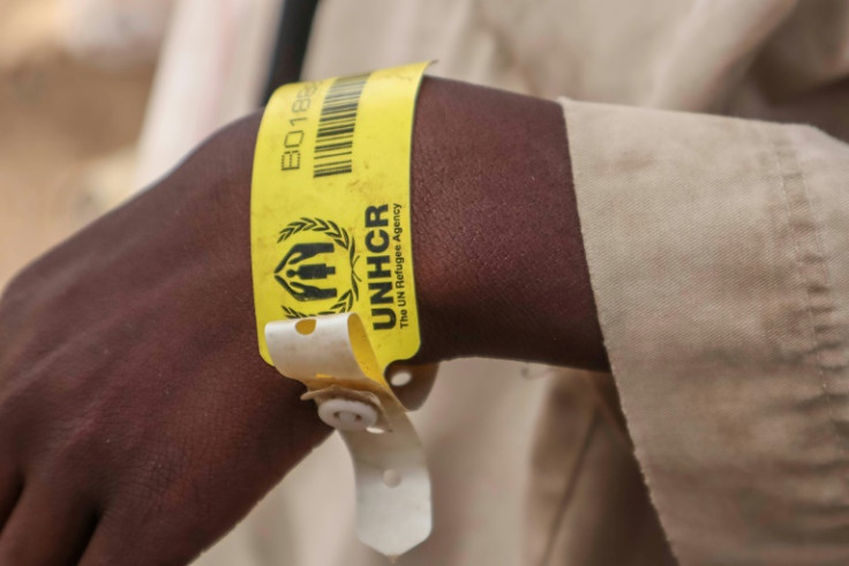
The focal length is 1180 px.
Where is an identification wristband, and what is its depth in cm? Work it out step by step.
Pixel: (344, 277)
Edge pixels: (320, 83), (382, 551)
Size in the image = sqrt((382 - 320)^2 + (551 - 83)^2) = 472 px
True size: about 8.3 cm
Depth = focal length * true size / size in the image = 1180 * 8.3 / 472 = 20.8 cm
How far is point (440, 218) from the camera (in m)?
0.205
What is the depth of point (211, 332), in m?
0.213
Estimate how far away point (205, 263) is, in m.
0.217
